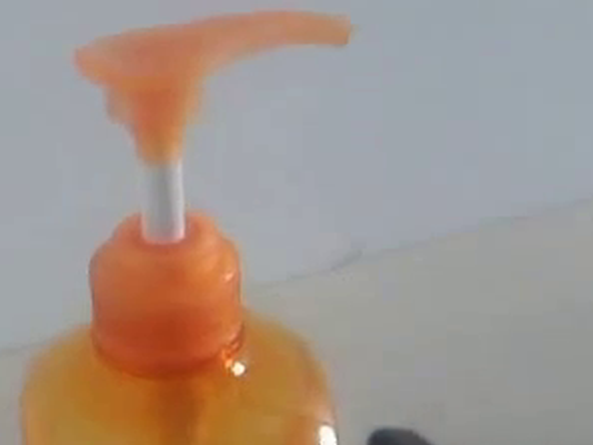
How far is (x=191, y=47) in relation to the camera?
0.56 m

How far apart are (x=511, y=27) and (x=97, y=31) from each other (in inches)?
11.03

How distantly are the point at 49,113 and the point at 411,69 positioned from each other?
238 mm

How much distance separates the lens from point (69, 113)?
0.55 metres

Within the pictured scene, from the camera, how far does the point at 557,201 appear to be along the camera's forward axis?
75.9 centimetres

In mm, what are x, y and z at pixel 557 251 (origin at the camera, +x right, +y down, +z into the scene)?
(175, 21, 708)

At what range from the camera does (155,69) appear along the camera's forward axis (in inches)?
22.03

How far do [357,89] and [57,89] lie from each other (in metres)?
0.20

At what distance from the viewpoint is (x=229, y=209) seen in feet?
2.06

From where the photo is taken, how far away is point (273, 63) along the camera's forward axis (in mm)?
602

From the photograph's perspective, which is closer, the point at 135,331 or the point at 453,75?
the point at 135,331

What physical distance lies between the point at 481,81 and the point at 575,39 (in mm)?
73

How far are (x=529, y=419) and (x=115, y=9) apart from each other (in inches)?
12.44

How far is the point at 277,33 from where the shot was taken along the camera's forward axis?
1.953ft

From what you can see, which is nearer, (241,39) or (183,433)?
(183,433)

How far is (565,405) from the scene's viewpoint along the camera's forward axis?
0.56 metres

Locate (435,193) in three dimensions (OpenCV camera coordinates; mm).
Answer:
(94, -20, 704)

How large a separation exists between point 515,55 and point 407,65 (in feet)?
0.27

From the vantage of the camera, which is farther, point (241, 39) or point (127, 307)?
point (241, 39)

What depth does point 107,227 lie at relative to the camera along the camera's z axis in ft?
1.94

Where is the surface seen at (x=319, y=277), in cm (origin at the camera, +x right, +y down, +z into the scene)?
(1.5, 3.7, 67.4)
